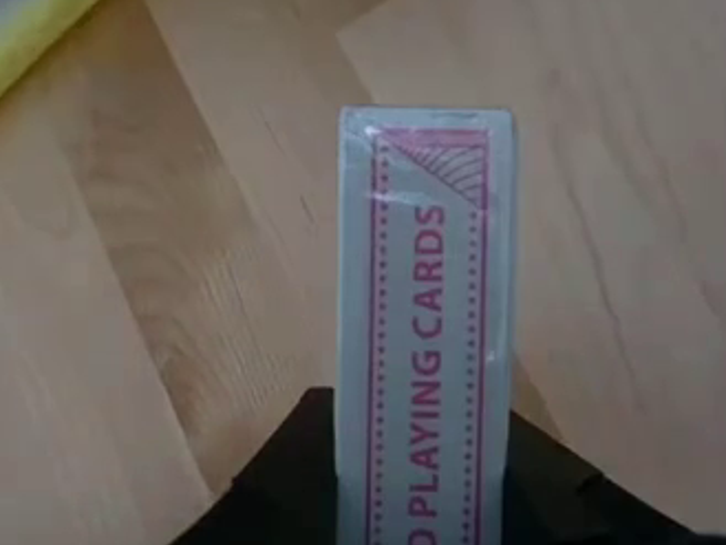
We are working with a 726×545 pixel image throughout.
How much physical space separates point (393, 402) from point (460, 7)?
0.148 meters

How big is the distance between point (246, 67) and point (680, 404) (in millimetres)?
145

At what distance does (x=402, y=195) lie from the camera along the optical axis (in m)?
0.078

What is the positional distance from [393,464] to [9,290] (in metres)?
0.174

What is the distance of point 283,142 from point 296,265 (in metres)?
0.035

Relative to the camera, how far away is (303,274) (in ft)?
0.633

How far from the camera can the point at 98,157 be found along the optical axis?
0.691ft

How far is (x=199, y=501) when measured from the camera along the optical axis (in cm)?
18.8

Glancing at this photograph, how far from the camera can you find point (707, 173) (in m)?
0.179

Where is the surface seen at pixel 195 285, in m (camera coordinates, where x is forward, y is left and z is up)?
(0.198, 0.047, -0.004)

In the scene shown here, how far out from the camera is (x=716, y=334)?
6.79 inches

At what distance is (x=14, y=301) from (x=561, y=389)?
158 millimetres

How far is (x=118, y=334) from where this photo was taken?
20.1 cm

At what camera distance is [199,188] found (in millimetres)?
203

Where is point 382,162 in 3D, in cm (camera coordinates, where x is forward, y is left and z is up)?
(7.9, -0.2, 1.2)

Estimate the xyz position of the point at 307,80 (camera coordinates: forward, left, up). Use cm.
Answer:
(20.1, 1.6, 5.4)

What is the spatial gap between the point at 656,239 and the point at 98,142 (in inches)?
6.19

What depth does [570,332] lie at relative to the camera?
0.585 ft
